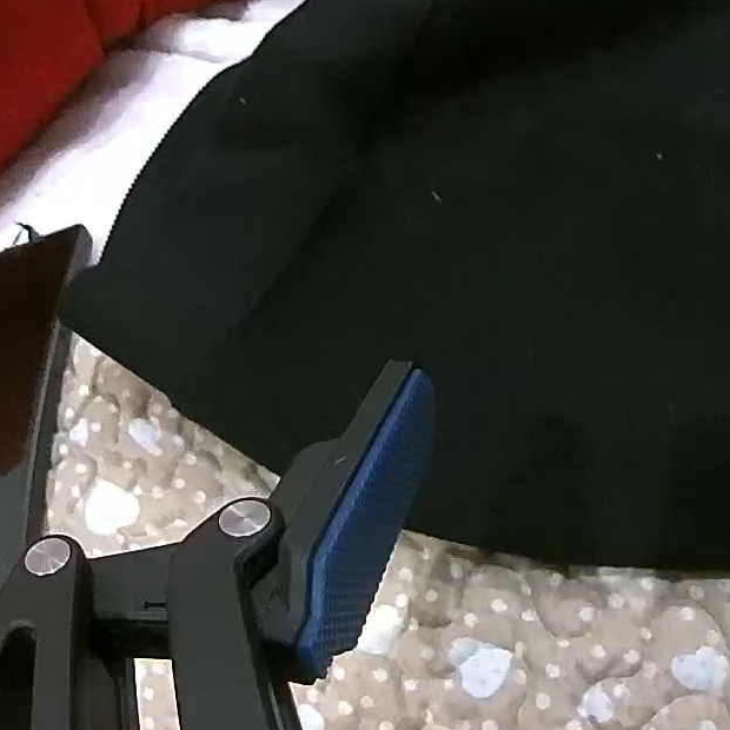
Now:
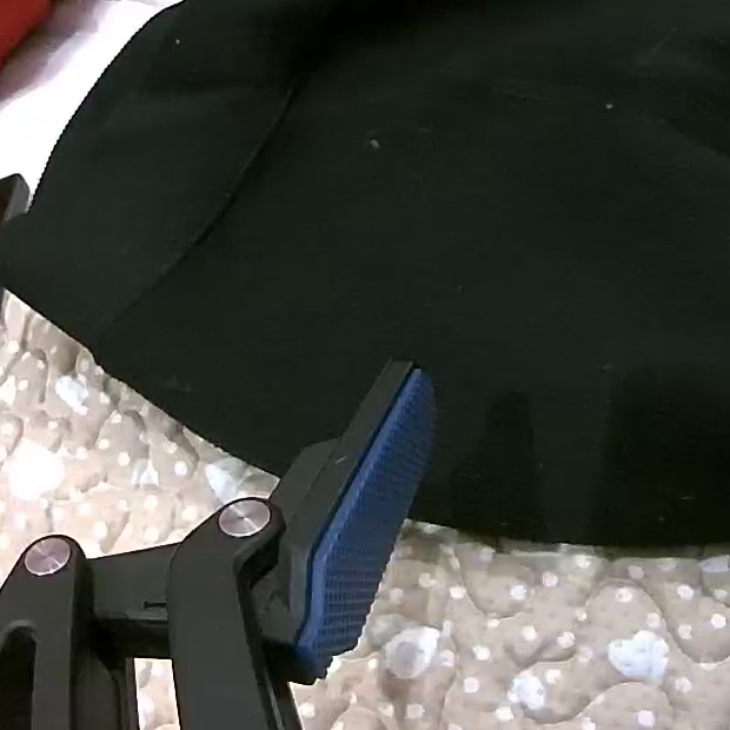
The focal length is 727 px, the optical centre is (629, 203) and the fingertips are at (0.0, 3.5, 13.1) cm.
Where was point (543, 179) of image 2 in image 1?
[599, 228]
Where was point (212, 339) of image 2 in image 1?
[288, 384]
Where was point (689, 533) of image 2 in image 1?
out of view
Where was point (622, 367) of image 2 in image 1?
[683, 408]
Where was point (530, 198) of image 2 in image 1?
[588, 246]
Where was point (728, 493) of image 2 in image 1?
out of view
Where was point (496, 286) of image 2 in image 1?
[558, 331]
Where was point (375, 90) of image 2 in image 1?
[436, 142]
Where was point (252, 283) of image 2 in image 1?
[326, 330]
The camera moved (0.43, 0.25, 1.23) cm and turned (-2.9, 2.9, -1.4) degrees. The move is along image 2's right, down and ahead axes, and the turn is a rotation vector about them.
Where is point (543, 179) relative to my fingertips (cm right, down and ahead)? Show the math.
In image 1: (599, 228)
Lens distortion: small
Without the rotation = (599, 228) rotated by (2.9, -2.9, 1.4) degrees = (562, 190)
Parallax in x = 562 - 543 = 19 px
Pixels from centre = 562 - 629 = -67 px
Depth = (focal length * move right - pixels from centre * move ahead) / parallax = (727 * 0.43 - (-67) * 1.23) / 19 = (312.61 - (-82.41)) / 19 = 395.02 / 19 = 20.8 cm
Right of the camera = (x - centre x) * depth / focal length = (543 - 629) * 20.8 / 727 = -2.5 cm
Down from the camera = (y - centre y) * depth / focal length = (179 - 203) * 20.8 / 727 = -0.7 cm
From the fingertips = (right, down, depth) - fingertips = (-2.5, -0.7, 20.8) - (0.0, 3.5, 13.1) = (-2.5, -4.2, 7.7) cm
Would the fingertips close on that exact spot? no
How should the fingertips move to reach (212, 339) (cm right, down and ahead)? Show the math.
In image 1: (288, 384)
Lens distortion: too large to triangulate
Depth ~ 15.7 cm
Right of the camera ~ -10.4 cm
Down from the camera ~ 3.4 cm
From the fingertips = (right, down, depth) - fingertips = (-10.4, 3.4, 15.7) - (0.0, 3.5, 13.1) = (-10.4, -0.1, 2.6) cm
Would the fingertips close on that exact spot? no
